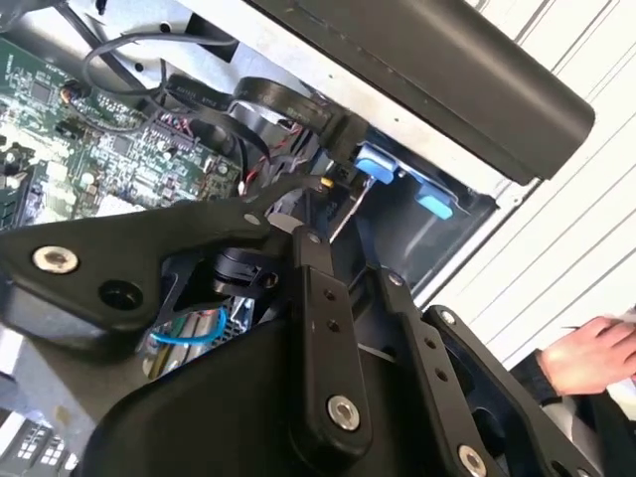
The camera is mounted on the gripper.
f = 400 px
[request] How far back from the lens is the surface at (295, 27) (m)?
[reply] Approx. 0.124 m
[request] How far back from the lens is the surface at (376, 116) (m)?
[reply] Approx. 0.139 m
[request] How far back from the lens is the surface at (16, 183) (m)?
[reply] Approx. 0.285 m
[request] How far back from the lens is the surface at (504, 333) (m)?
[reply] Approx. 0.431 m
[request] How far back from the lens is the surface at (248, 401) (m)?
[reply] Approx. 0.068 m
[request] How far back from the lens is the surface at (299, 85) (m)?
[reply] Approx. 0.198 m
[request] what depth is the surface at (111, 338) at
I need it in m.
[reply] Approx. 0.064 m
[request] Can you measure the surface at (376, 116) to the surface at (111, 338) (m)?
[reply] Approx. 0.110 m
